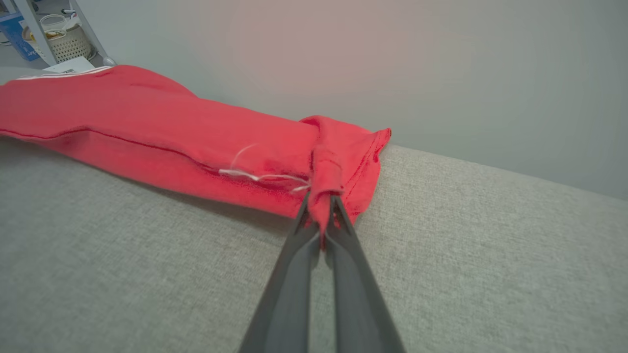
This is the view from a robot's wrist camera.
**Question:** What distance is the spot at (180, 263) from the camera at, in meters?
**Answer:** Around 0.12 m.

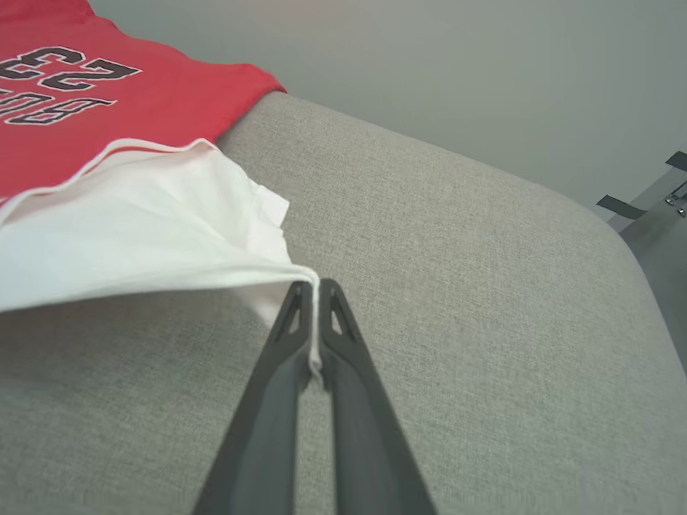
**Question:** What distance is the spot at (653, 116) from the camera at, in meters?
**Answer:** Around 0.43 m.

